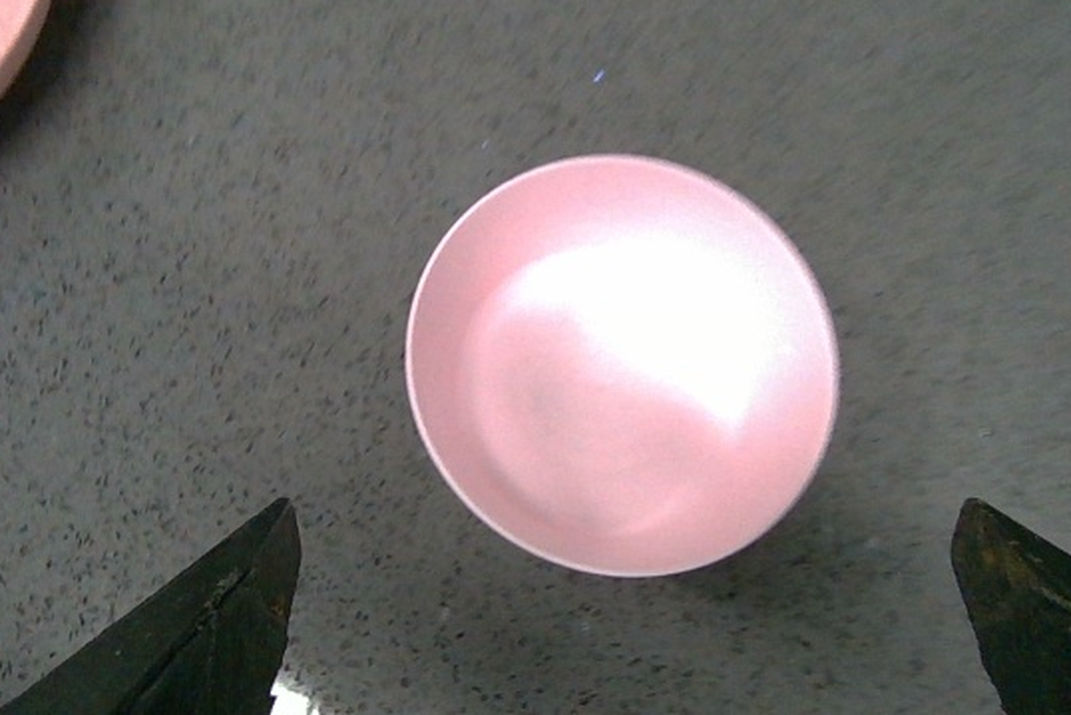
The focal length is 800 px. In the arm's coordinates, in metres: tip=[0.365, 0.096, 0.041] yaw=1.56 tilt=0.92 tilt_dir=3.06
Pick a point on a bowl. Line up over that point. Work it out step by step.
Bowl: pixel (622, 347)
Spot straight below the gripper: (524, 605)
Gap right in the image ≈ 0.030 m
Gap up in the image ≈ 0.082 m
Image right, in the arm's axes = (cos(yaw), sin(yaw)) = (cos(1.56), sin(1.56)) = (0.011, 1.000)
Image up, in the arm's axes = (-sin(yaw), cos(yaw)) = (-1.000, 0.011)
Move = gap right × image right + gap up × image up = 0.030 × (0.011, 1.000) + 0.082 × (-1.000, 0.011) = (-0.082, 0.031) m
Target = tip + move = (0.365, 0.096) + (-0.082, 0.031) = (0.283, 0.127) m
Distance to move = √((-0.082)² + 0.031²) = 0.088 m
Already lined up (within 0.02 m)? 0.088 ≥ 0.02, so no
